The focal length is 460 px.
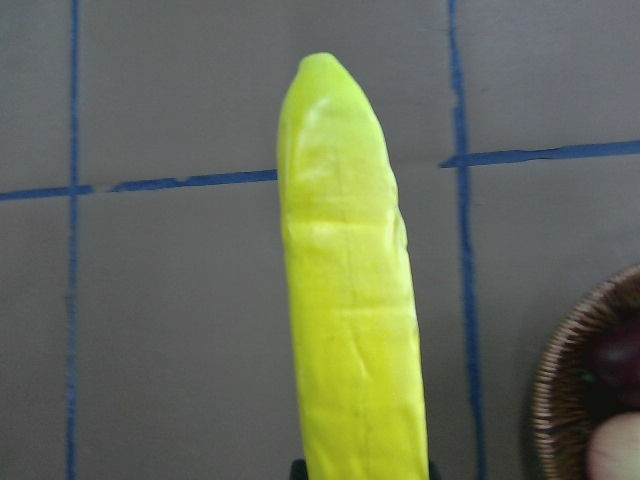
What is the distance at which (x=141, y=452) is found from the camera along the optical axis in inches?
17.69

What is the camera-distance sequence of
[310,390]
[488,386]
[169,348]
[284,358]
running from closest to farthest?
1. [310,390]
2. [488,386]
3. [284,358]
4. [169,348]

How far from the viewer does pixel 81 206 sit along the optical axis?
0.490 metres

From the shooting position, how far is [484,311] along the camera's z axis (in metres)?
0.371

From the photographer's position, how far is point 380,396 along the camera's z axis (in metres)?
0.114

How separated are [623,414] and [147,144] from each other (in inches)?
18.29

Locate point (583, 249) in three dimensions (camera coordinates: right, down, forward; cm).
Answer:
(20.1, 0.8, 35.4)

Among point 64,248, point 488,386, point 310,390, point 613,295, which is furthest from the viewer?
point 64,248

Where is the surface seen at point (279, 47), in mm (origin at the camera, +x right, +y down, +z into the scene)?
(-40, -181, 439)

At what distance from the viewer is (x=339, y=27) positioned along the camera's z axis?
423mm

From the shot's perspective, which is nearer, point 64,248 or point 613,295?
point 613,295

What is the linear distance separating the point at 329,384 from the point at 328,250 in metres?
0.034

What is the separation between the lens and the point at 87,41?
50.4cm

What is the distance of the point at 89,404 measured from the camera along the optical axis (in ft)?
1.543

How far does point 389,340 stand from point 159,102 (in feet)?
1.420

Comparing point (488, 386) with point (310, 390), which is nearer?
point (310, 390)

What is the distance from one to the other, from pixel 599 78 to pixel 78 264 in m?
0.512

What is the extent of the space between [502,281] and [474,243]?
0.037 m

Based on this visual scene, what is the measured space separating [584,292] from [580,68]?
0.577 feet

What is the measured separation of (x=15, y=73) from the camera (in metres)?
0.531

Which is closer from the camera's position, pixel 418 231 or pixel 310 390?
pixel 310 390

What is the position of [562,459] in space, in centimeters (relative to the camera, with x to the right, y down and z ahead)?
(16.4, 15.0, 31.3)

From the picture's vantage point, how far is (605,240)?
13.80 inches
